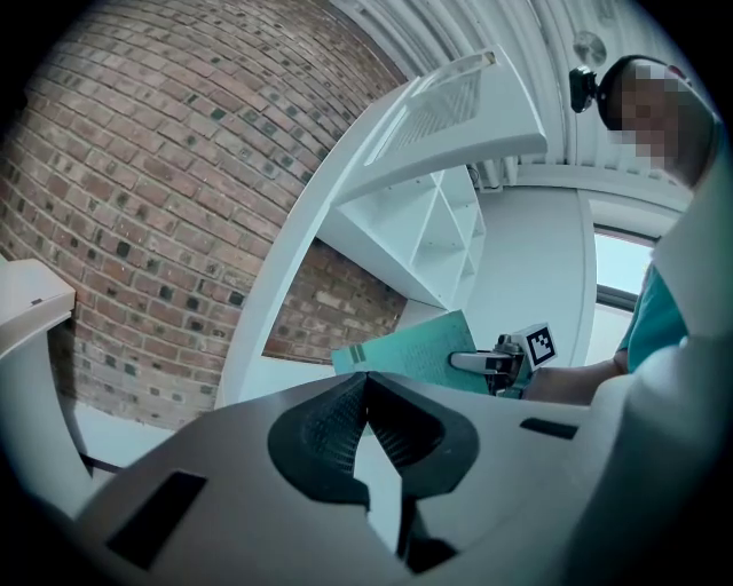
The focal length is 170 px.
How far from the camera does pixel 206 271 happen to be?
39.8cm

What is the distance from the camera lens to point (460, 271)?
780mm

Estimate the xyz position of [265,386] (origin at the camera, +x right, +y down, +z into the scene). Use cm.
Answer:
(-33.4, 31.9, 48.7)

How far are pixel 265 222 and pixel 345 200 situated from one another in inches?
14.06

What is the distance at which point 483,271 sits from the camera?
1.281m

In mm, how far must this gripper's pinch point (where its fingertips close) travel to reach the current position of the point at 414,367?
188

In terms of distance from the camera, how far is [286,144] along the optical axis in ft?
1.468

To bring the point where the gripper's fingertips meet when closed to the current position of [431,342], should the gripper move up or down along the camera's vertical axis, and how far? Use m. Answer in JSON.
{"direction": "down", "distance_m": 0.033}

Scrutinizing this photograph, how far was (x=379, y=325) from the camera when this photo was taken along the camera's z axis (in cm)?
94.2

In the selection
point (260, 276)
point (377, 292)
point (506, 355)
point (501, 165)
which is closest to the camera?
point (506, 355)

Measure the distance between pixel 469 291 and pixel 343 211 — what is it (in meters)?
0.966

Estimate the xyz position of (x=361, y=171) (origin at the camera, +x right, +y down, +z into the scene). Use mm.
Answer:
(-7, -196, 249)

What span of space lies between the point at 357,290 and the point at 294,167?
550 millimetres

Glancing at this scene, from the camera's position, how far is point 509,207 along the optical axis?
125.8cm

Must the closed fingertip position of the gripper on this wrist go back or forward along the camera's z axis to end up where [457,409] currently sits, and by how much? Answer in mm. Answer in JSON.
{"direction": "back", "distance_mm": 51}

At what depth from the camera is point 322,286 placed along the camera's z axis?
2.182 feet

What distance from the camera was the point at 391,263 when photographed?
49.3cm

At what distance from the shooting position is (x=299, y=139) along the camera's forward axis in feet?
1.531

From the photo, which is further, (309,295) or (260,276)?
(309,295)

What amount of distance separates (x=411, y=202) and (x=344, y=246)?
0.293 meters

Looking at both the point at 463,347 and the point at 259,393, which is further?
the point at 259,393

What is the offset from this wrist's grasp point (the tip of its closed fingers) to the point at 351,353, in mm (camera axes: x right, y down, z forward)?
(-33, 55, 181)

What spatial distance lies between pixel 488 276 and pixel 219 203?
1.682 metres

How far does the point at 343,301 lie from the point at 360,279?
12.7 cm

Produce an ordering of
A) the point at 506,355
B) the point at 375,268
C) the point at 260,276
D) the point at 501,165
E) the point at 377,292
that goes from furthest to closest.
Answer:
the point at 501,165 → the point at 377,292 → the point at 375,268 → the point at 260,276 → the point at 506,355

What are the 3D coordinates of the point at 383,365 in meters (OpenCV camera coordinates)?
(0.029, 0.125, 0.274)

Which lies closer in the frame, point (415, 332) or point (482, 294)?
point (415, 332)
